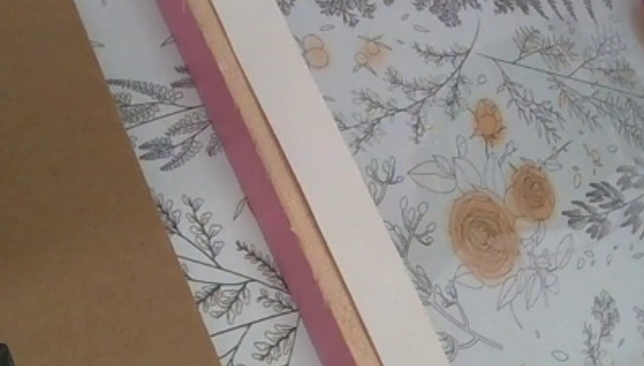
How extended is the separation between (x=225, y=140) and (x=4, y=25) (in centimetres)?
8.0

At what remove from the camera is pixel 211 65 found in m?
0.238

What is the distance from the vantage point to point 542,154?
1.107 ft

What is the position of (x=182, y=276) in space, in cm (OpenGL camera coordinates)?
(-4.4, -2.9, -22.5)

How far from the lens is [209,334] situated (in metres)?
0.227

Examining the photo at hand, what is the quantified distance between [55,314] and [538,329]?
0.198m

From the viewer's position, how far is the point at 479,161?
0.314 metres

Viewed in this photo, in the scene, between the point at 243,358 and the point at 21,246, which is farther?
the point at 243,358

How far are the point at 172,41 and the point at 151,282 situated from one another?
0.087 metres

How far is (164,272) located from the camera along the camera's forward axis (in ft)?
0.731

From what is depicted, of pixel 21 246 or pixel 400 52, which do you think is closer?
pixel 21 246

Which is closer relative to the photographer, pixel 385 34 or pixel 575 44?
pixel 385 34

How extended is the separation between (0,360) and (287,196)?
14.5cm

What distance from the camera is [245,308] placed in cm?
23.7

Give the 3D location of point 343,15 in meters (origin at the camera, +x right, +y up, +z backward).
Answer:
(0.009, 0.072, -0.297)

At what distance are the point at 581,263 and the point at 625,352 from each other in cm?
4.5

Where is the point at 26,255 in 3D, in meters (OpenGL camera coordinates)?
(-0.085, -0.020, -0.203)

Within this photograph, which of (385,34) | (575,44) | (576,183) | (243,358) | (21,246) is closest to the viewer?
(21,246)

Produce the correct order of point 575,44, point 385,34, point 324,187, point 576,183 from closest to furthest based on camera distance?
point 324,187 → point 385,34 → point 576,183 → point 575,44

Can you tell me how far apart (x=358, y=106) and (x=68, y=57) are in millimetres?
115

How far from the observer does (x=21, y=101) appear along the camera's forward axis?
0.701ft

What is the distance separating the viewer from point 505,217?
0.312m

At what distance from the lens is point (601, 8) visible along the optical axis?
40.1cm
